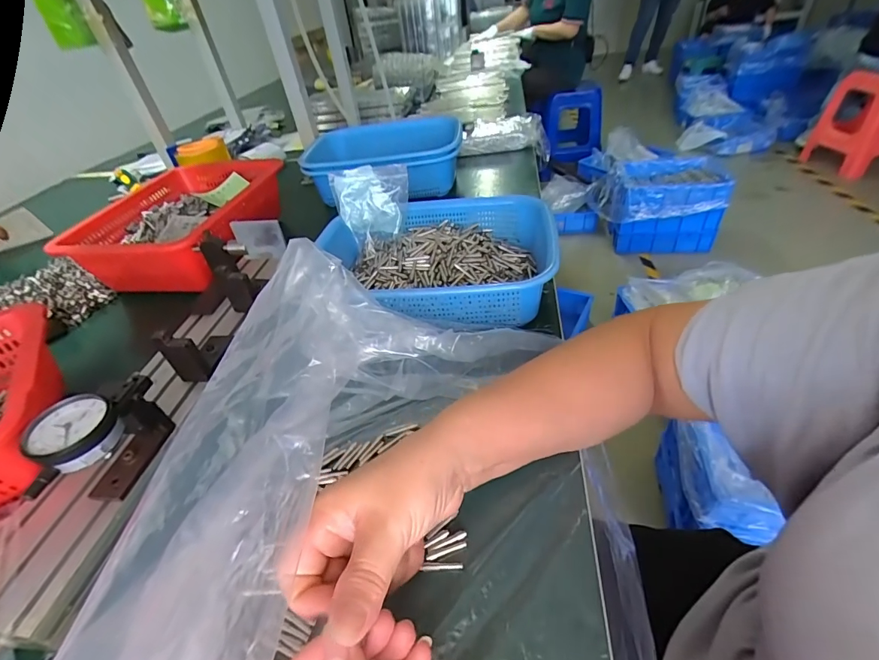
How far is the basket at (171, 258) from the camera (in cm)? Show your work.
Edge pixels: (95, 276), (283, 165)
Actual span ≈ 35.9 cm
Apparent span = √((283 - 95)² + (276 - 165)²) = 218 px
Focal length ≈ 420 px
Depth = focal length × actual span / apparent span = 420 × 35.9 / 218 = 69.2 cm
